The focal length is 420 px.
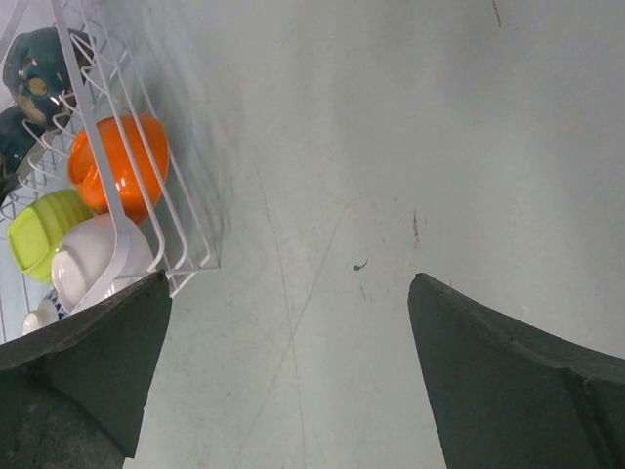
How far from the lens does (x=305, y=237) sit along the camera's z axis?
12.72 inches

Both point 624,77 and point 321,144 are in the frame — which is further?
point 321,144

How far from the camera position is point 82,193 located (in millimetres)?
388

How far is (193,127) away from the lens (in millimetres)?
424

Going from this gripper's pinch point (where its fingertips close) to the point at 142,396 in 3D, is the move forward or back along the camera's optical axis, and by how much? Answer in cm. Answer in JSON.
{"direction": "back", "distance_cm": 3.0}

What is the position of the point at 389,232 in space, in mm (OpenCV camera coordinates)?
(51, -2, 283)

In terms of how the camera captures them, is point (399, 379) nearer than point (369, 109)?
Yes

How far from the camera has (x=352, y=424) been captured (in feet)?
0.922

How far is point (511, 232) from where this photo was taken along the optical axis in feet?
0.784

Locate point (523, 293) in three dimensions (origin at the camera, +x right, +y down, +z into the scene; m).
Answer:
(0.114, 0.032, 0.232)

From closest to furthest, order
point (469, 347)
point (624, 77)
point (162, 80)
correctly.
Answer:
point (469, 347) → point (624, 77) → point (162, 80)

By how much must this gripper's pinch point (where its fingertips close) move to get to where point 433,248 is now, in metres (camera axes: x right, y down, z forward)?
(0.083, -0.008, 0.115)

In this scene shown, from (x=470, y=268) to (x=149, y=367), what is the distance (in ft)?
0.621

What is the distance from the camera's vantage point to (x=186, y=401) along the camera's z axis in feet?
1.251

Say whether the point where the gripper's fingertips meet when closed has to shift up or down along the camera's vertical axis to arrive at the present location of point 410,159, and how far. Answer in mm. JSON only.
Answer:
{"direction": "up", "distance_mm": 66}

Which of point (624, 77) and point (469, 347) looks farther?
point (624, 77)

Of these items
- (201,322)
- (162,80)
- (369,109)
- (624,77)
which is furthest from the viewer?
(162,80)

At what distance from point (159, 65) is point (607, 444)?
0.521 meters

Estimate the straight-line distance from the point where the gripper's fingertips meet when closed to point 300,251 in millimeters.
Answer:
175

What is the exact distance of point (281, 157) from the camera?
0.348 metres

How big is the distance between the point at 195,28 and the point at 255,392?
1.221 ft

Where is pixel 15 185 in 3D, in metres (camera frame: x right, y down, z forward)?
(-0.327, -0.054, 0.444)

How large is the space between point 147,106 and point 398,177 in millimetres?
337

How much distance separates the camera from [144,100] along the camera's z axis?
489 millimetres

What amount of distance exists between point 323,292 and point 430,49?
0.593ft

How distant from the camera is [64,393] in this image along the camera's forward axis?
0.077 metres
